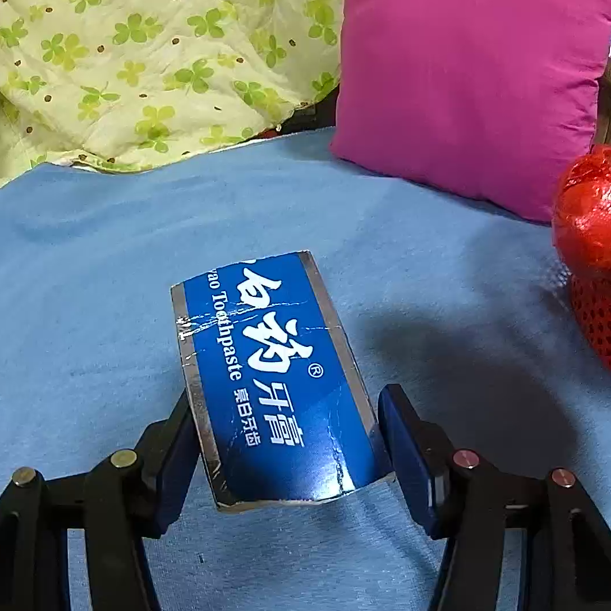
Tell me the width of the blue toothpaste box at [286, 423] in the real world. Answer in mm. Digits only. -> 54
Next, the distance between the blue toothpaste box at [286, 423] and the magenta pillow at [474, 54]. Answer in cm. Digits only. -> 40.2
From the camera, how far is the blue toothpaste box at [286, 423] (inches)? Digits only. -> 4.0
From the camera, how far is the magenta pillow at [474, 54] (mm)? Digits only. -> 274
